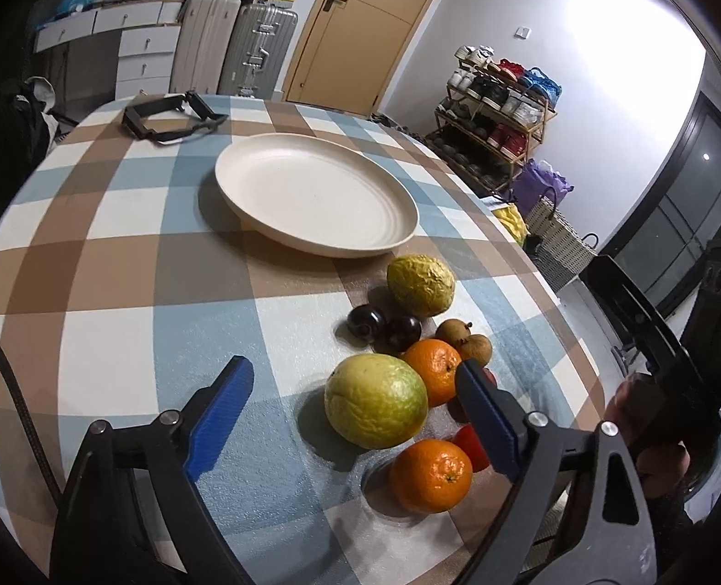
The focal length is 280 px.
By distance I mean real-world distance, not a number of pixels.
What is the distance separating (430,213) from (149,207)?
319 millimetres

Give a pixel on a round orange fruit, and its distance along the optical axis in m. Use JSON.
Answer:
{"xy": [433, 371], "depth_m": 0.150}

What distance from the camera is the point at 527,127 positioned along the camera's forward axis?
1.145 metres

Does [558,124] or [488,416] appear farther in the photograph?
[558,124]

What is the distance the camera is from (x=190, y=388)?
12.2 cm

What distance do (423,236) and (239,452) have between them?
0.269 meters

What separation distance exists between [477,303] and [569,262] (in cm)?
101.8

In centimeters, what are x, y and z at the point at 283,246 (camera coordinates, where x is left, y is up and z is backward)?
(6.0, 3.6, -21.1)

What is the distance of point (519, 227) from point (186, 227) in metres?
0.939

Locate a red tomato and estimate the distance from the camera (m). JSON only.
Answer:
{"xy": [471, 446], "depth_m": 0.135}

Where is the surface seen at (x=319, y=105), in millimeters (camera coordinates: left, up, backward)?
(353, 1644, -2079)

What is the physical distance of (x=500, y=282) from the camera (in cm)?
31.5

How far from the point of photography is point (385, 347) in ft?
0.618

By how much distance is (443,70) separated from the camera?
1.735 metres

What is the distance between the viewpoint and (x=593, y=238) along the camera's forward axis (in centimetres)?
114.3

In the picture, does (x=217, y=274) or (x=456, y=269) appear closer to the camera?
(x=217, y=274)

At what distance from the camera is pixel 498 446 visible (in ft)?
0.218

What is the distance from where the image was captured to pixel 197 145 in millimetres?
259

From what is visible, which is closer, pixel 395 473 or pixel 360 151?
pixel 395 473
